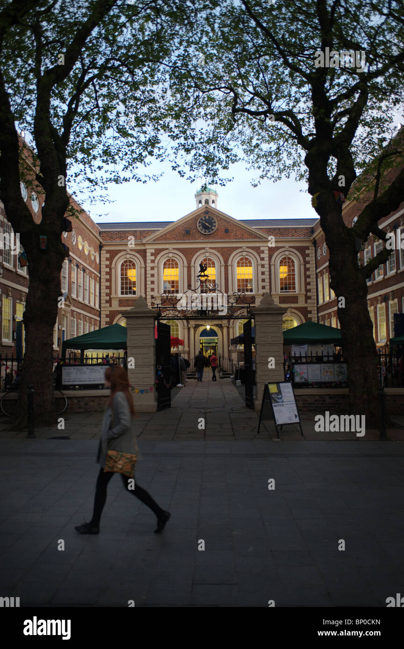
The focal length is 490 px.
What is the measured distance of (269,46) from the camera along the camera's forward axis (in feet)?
39.8

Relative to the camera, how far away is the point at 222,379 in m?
30.9

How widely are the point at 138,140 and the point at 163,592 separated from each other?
12101mm

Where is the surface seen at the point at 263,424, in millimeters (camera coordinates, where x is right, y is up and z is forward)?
(1459, -2398, 11648)

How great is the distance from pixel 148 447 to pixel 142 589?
5.61m

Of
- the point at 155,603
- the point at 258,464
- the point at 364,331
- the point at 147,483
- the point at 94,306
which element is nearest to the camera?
the point at 155,603

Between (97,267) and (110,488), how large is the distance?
34.6 metres

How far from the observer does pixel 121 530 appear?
4934 mm

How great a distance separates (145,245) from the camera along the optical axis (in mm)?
39500

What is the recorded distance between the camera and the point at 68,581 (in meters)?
3.76

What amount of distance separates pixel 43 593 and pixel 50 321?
8.76 metres

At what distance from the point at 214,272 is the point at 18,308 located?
60.5ft

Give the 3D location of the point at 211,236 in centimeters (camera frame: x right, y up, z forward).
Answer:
(77, 705, 3919)

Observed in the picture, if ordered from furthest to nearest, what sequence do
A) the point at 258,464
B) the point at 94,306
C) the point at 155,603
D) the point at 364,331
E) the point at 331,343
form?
1. the point at 94,306
2. the point at 331,343
3. the point at 364,331
4. the point at 258,464
5. the point at 155,603

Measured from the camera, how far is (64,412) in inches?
539

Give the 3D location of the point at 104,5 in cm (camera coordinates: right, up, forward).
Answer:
(-228, 741, 1132)

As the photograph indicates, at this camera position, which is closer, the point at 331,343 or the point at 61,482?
the point at 61,482

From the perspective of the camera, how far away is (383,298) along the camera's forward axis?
84.7ft

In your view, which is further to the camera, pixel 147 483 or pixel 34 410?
pixel 34 410

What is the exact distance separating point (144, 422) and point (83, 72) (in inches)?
355

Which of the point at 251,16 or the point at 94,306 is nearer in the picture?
the point at 251,16

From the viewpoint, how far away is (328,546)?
4.46 meters

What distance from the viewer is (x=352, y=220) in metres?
30.3
